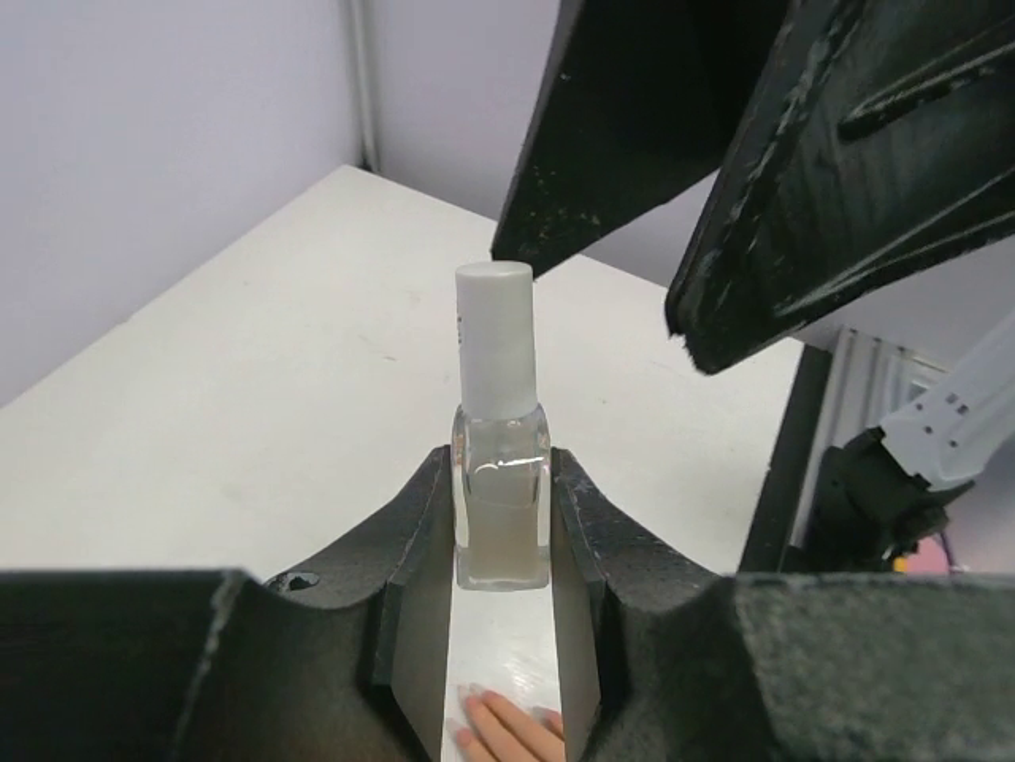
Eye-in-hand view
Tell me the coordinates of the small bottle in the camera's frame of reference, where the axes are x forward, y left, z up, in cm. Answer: [12.3, 0.2, -0.9]
